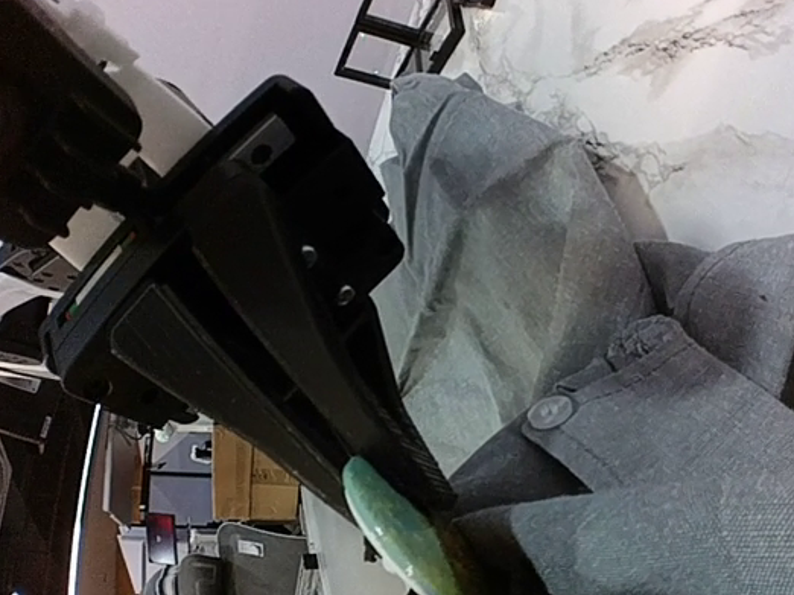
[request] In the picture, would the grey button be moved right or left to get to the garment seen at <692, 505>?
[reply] right
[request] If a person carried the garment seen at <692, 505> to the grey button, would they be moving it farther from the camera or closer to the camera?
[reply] farther
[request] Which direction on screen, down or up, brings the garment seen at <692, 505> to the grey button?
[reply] up
